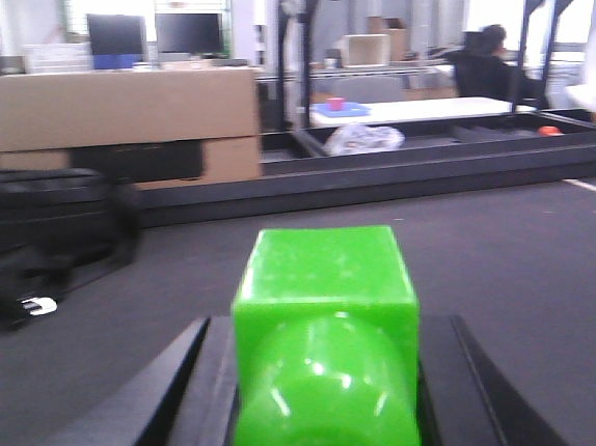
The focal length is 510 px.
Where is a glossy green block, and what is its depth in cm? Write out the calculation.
Position in the image: (324, 319)
Opposite edges: (236, 350), (417, 350)
Size in the image = 417 - 236 = 181 px
Real size: about 3.1 cm
Distance from the camera = focal length * real size / size in the image = 510 * 3.1 / 181 = 8.7 cm
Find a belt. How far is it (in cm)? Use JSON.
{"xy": [539, 288], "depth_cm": 72.2}
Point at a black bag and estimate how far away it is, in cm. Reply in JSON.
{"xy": [61, 225], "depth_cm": 77.1}
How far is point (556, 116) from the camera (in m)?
1.919
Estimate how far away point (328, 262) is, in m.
0.100
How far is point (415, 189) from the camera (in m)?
1.081
